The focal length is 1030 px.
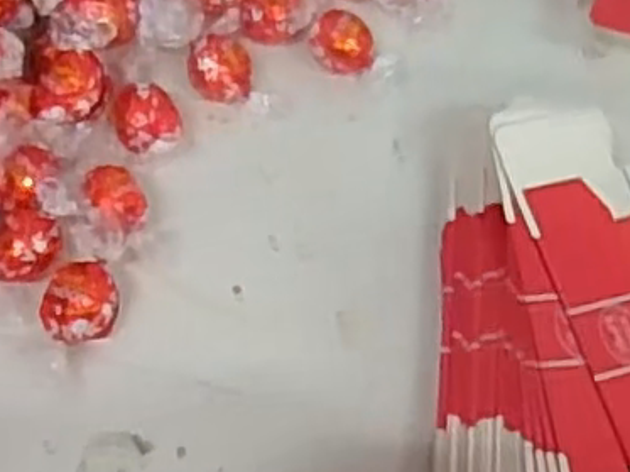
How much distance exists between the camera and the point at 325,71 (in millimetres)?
478

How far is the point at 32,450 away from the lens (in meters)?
0.40

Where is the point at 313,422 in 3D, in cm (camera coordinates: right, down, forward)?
(-0.1, 7.3, 41.2)

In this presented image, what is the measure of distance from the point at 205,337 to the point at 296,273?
0.05 m

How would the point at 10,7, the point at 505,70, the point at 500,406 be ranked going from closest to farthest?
the point at 500,406 → the point at 10,7 → the point at 505,70

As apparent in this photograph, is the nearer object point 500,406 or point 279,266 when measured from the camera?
point 500,406

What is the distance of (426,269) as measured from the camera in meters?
0.44

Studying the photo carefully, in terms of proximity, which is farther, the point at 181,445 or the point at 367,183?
the point at 367,183

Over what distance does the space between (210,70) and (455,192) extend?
0.12 meters

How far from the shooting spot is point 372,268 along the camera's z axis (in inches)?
17.32

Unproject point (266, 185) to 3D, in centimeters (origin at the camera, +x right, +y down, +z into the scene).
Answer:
(-2.2, -2.3, 45.6)

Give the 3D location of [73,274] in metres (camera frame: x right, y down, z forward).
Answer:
(-0.095, 0.015, 0.404)

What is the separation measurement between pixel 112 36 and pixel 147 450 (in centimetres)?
17.3

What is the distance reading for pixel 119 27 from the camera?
0.44 metres

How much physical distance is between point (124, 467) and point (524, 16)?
0.28 meters

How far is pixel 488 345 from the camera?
39.3cm

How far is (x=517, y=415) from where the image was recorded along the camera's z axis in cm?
37.5

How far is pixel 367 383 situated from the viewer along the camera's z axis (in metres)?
0.42

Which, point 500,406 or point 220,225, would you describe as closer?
point 500,406

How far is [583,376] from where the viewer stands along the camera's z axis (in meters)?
0.38

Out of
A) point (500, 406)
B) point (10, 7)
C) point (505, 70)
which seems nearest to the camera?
point (500, 406)

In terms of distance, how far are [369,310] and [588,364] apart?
9.5cm

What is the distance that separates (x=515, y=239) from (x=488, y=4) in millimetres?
156
